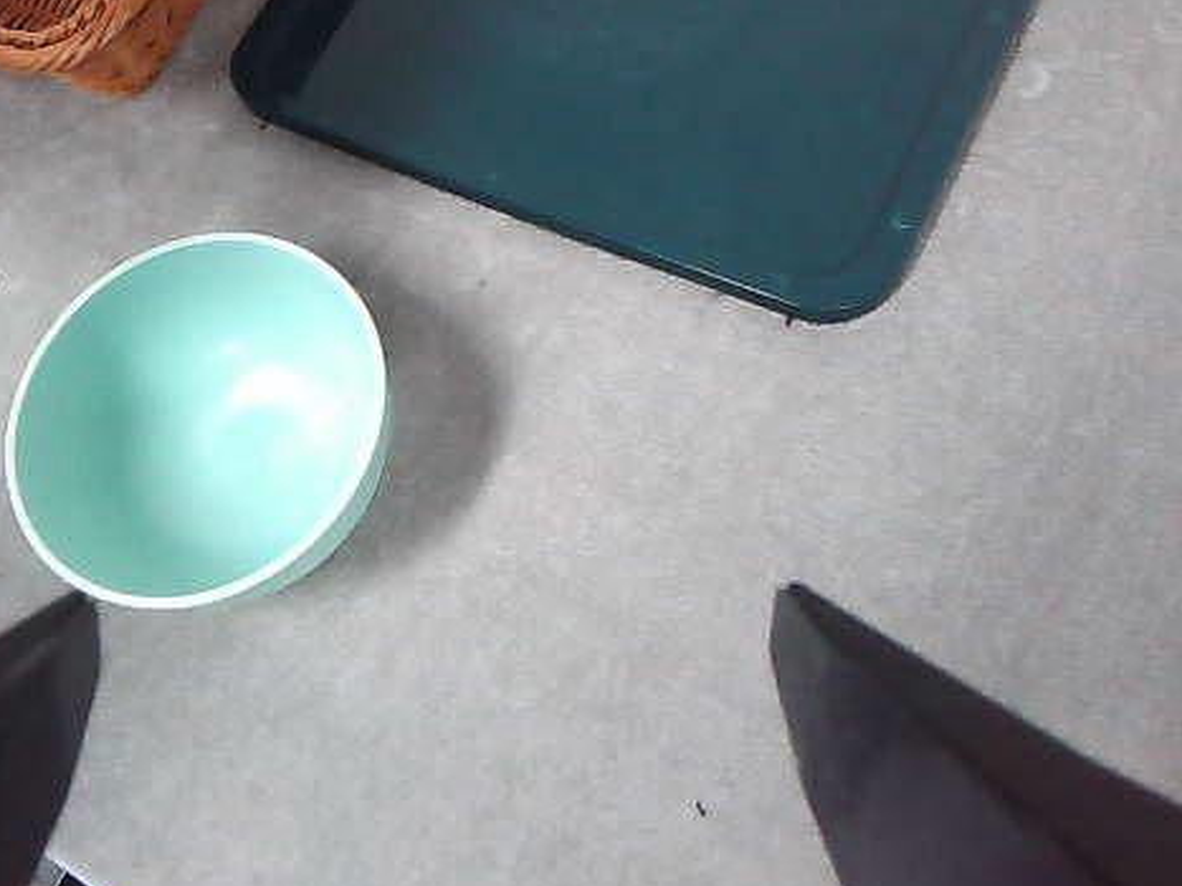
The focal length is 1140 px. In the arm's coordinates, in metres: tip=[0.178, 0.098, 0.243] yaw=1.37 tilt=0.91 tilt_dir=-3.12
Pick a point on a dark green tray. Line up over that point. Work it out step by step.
Dark green tray: at (715, 74)
Spot straight below the gripper: (656, 843)
Gap right in the picture ≈ 0.044 m
Gap up in the picture ≈ 0.249 m
Picture right, in the arm's axes = (cos(yaw), sin(yaw)) = (cos(1.37), sin(1.37)) = (0.199, 0.980)
Picture up, in the arm's axes = (-sin(yaw), cos(yaw)) = (-0.980, 0.199)
Move = gap right × picture right + gap up × picture up = 0.044 × (0.199, 0.980) + 0.249 × (-0.980, 0.199) = (-0.235, 0.093) m
Target = tip + move = (0.178, 0.098) + (-0.235, 0.093) = (-0.057, 0.191) m
Length of the move = √((-0.235)² + 0.093²) = 0.253 m
Lined up before the move (within 0.02 m)? 0.253 ≥ 0.02, so no
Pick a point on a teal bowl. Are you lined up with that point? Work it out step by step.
Teal bowl: at (198, 416)
Spot straight below the gripper: (656, 843)
Gap right in the picture ≈ -0.145 m
Gap up in the picture ≈ 0.139 m
Picture right, in the arm's axes = (cos(yaw), sin(yaw)) = (cos(1.37), sin(1.37)) = (0.199, 0.980)
Picture up, in the arm's axes = (-sin(yaw), cos(yaw)) = (-0.980, 0.199)
Move = gap right × picture right + gap up × picture up = -0.145 × (0.199, 0.980) + 0.139 × (-0.980, 0.199) = (-0.165, -0.114) m
Target = tip + move = (0.178, 0.098) + (-0.165, -0.114) = (0.013, -0.016) m
Length of the move = √((-0.165)² + (-0.114)²) = 0.201 m
Lined up (within 0.02 m)? 0.201 ≥ 0.02, so no
